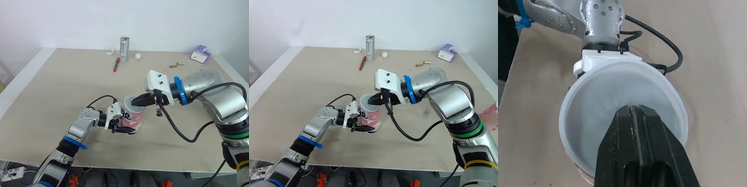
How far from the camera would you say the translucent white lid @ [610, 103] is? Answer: 3.9 in.
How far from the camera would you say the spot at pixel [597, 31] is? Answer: 7.1 in.
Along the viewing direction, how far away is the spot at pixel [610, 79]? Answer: 3.8 in.
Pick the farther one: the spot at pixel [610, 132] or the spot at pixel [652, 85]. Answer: The spot at pixel [652, 85].
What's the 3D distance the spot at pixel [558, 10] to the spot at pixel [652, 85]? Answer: 6.2 in.
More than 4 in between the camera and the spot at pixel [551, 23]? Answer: Yes.
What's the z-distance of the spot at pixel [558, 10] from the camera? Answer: 7.4 in.
